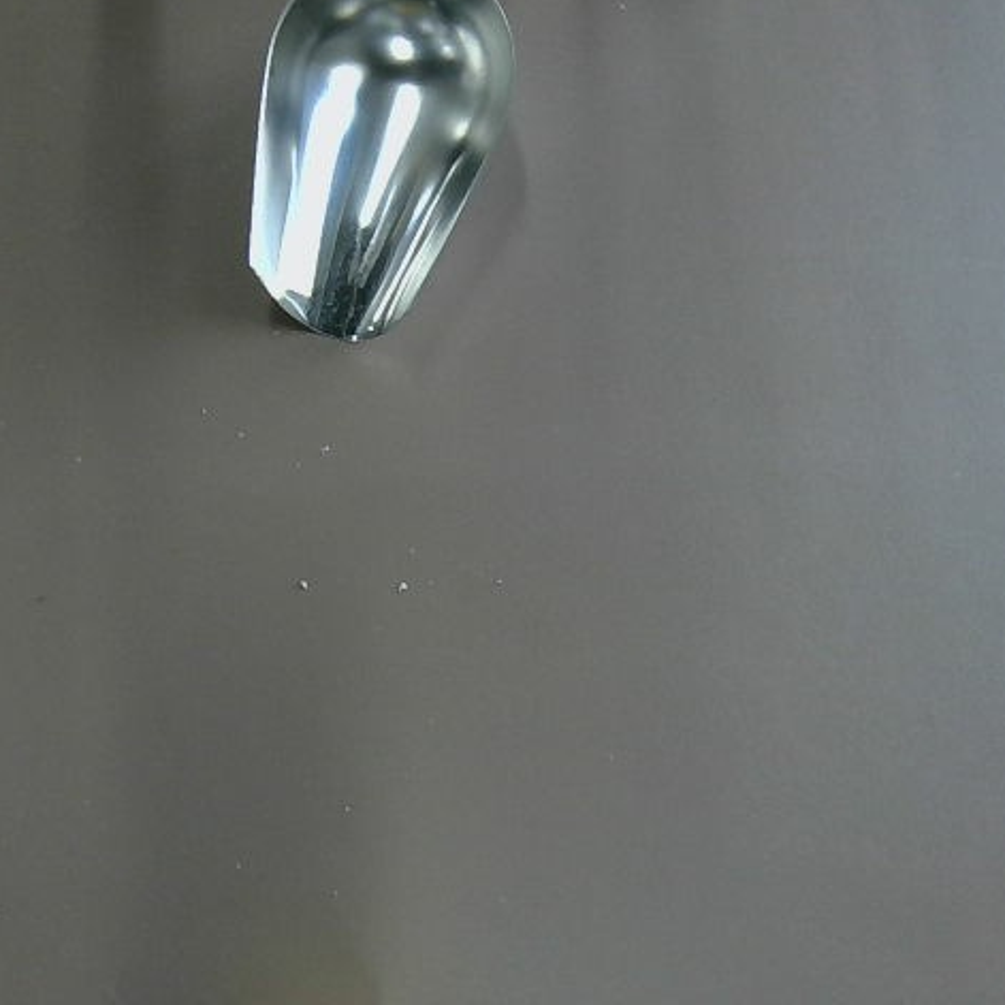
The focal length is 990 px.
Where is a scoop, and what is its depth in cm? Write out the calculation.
Pixel: (365, 152)
Opposite edges: (255, 137), (481, 171)
Apparent size = √((481 - 255)² + (171 - 137)²) = 229 px
Real size ≈ 8.9 cm
Depth = focal length × real size / apparent size = 990 × 8.9 / 229 = 38.5 cm
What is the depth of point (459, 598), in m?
0.387
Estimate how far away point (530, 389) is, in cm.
39.9
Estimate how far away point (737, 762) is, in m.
0.374
